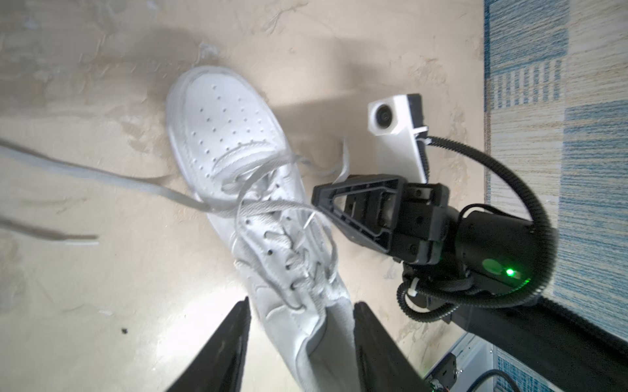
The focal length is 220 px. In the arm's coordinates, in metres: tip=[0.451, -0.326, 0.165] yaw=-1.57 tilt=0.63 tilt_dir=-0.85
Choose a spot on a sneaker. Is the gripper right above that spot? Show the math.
Sneaker: at (236, 158)
Going straight down, the gripper lands at: (248, 258)
Gap right in the image ~ 0.000 m
Gap up in the image ~ 0.069 m
Image right, in the arm's axes = (cos(yaw), sin(yaw)) = (cos(-1.57), sin(-1.57)) = (0.001, -1.000)
Image up, in the arm's axes = (-sin(yaw), cos(yaw)) = (1.000, 0.001)
Move = gap right * image right + gap up * image up = 0.000 * (0.001, -1.000) + 0.069 * (1.000, 0.001) = (0.069, 0.000) m
Goal = tip + move = (0.451, -0.326) + (0.069, 0.000) = (0.520, -0.326) m
Length of the move = sqrt(0.069**2 + 0.000**2) = 0.069 m
Lined up (within 0.02 m)? 0.069 >= 0.02, so no
